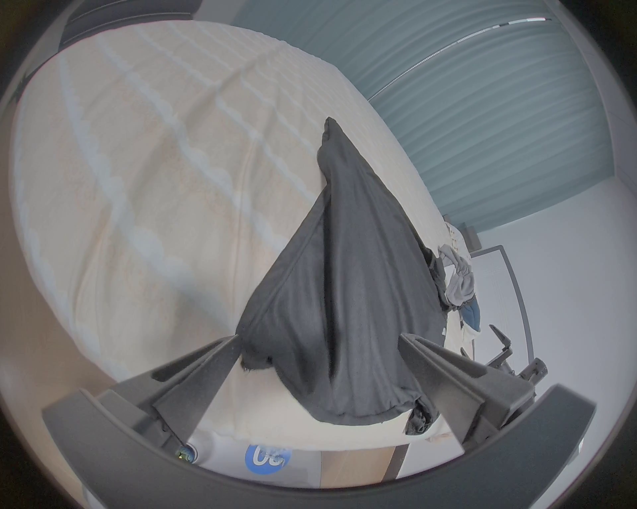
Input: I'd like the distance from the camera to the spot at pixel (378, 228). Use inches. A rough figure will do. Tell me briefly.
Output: 10in from the camera.
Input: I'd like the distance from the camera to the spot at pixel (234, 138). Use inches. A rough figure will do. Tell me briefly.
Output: 6in from the camera.
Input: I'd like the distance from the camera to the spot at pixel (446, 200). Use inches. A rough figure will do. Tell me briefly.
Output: 55in from the camera.
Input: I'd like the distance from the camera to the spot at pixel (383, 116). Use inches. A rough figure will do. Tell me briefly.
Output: 44in from the camera.
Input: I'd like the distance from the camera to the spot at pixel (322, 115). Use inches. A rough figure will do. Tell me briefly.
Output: 11in from the camera.
